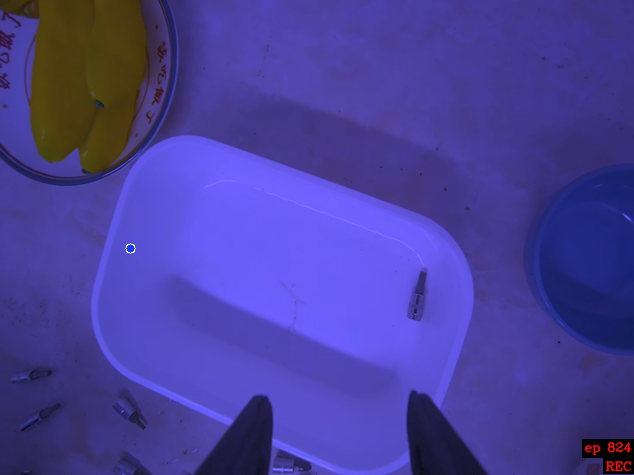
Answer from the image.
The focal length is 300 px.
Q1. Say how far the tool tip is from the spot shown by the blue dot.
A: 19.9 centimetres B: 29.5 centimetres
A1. A

